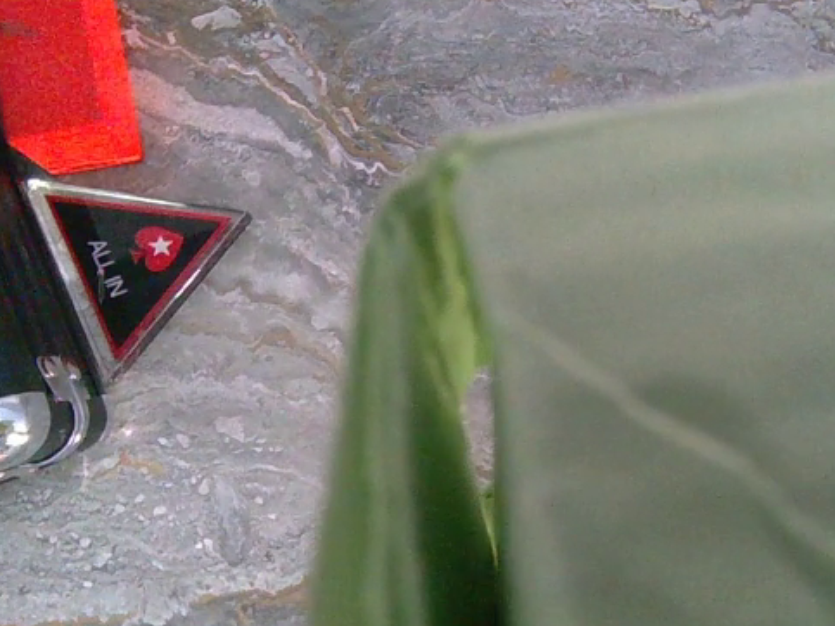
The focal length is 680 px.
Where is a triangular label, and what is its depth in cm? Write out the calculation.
Location: (132, 255)
Opposite edges: (110, 378), (139, 197)
Span in pixels = √((139 − 110)² + (378 − 197)²) = 183 px
Actual span ≈ 6.0 cm
Depth = focal length × actual span ÷ span in pixels = 680 × 6.0 ÷ 183 = 22.3 cm
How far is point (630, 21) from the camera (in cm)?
26.0
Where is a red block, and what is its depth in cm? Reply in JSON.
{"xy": [50, 12], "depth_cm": 20.0}
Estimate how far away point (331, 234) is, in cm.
23.7
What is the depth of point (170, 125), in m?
0.232
